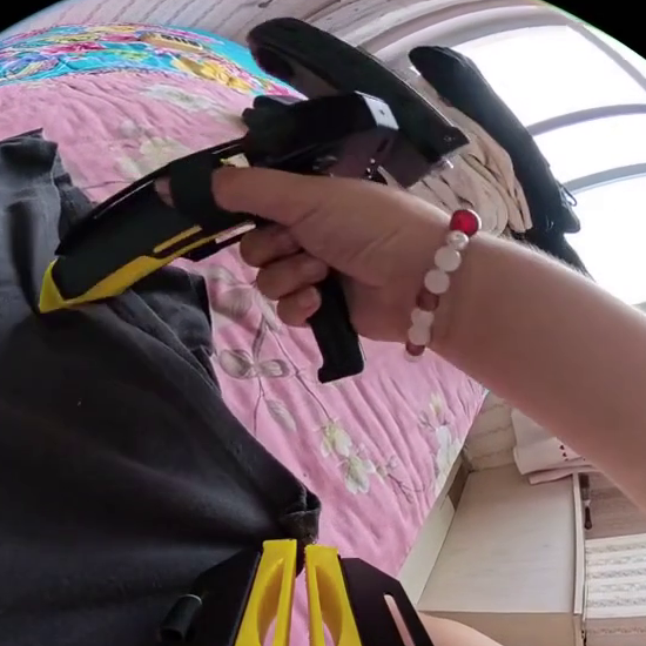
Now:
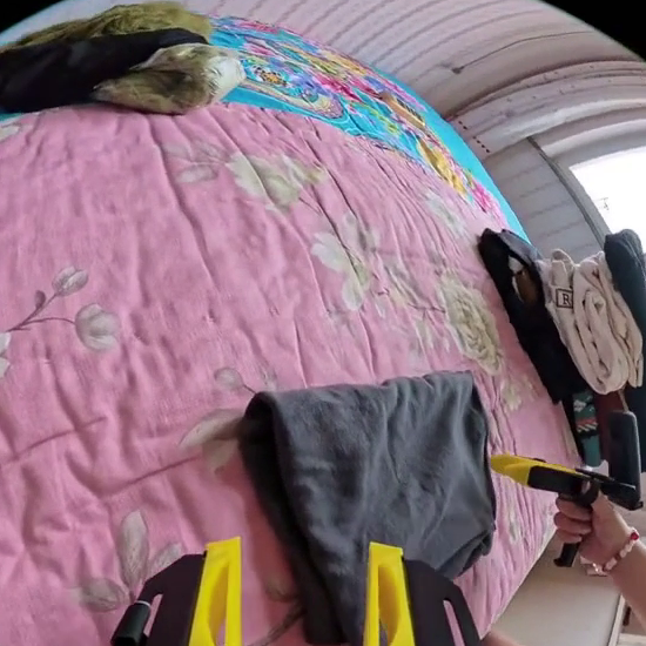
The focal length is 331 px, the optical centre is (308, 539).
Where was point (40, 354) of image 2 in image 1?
out of view
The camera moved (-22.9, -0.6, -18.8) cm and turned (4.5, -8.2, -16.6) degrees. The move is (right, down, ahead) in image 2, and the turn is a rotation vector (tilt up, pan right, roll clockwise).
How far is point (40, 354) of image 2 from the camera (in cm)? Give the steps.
In image 1: out of view, so can't triangulate
Depth by eye ≈ 13.7 cm
